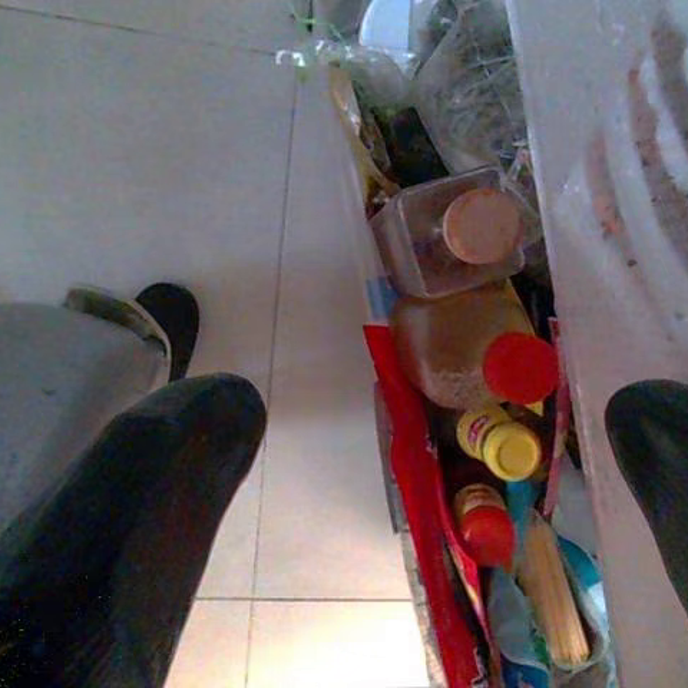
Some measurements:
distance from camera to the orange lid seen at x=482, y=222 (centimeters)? 25.6
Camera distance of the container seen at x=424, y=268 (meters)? 0.297
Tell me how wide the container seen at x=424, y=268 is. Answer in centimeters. 5.7
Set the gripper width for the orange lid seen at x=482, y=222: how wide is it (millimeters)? 35
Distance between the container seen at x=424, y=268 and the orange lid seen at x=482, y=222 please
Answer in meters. 0.049
